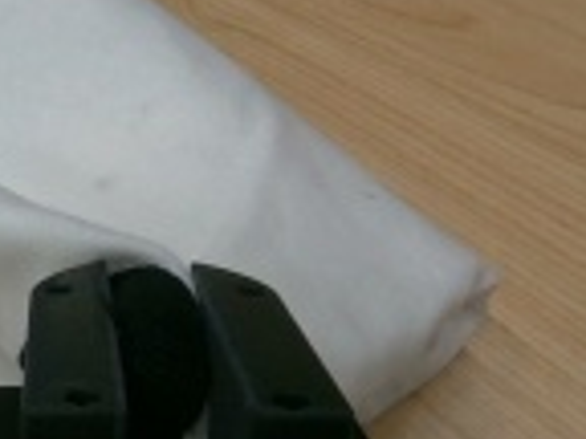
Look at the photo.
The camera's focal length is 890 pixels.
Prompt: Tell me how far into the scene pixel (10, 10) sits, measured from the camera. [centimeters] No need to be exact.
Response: The estimated depth of pixel (10, 10) from the camera is 18 cm.

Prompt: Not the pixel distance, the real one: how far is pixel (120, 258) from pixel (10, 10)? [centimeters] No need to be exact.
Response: Pixel (120, 258) and pixel (10, 10) sit about 9 cm from each other.

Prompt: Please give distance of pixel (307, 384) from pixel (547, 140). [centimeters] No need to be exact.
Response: The 3D distance between pixel (307, 384) and pixel (547, 140) comes to 15 cm.

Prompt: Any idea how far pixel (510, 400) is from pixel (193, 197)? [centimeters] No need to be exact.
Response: Pixel (510, 400) and pixel (193, 197) are 7 cm apart.

